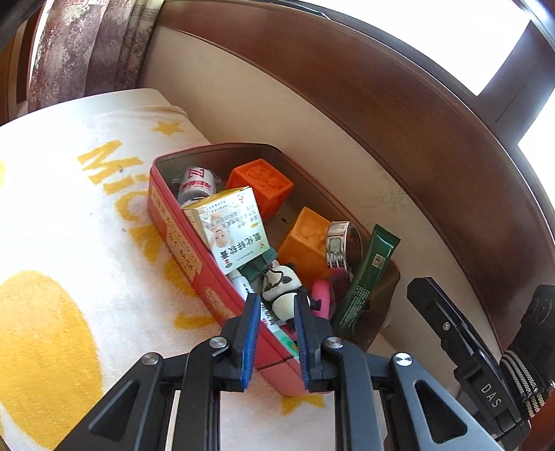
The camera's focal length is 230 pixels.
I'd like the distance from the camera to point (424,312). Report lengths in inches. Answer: 4.6 inches.
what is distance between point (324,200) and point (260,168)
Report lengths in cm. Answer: About 9.0 centimeters.
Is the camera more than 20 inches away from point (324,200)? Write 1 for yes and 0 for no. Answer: 0
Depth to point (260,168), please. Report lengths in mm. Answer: Estimated at 247 millimeters.
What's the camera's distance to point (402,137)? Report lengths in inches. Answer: That's 7.3 inches.
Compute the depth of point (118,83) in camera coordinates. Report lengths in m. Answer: Around 0.554 meters.
